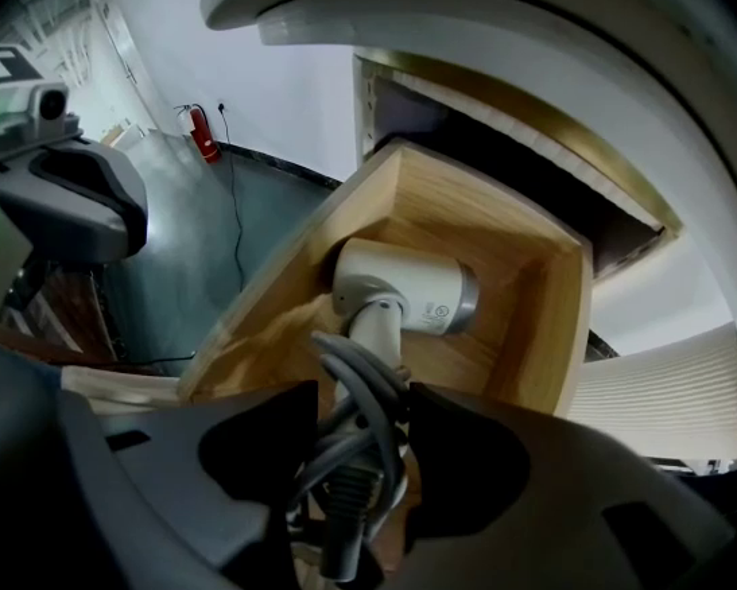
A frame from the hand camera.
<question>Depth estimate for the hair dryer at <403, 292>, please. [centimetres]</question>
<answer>15.2</answer>
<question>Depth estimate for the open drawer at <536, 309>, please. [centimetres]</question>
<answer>16.6</answer>
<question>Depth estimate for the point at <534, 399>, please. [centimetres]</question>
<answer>11.4</answer>
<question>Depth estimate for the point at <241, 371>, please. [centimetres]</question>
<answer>14.2</answer>
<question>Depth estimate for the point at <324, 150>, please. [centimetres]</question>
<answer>78.0</answer>
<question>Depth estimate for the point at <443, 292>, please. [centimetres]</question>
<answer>15.1</answer>
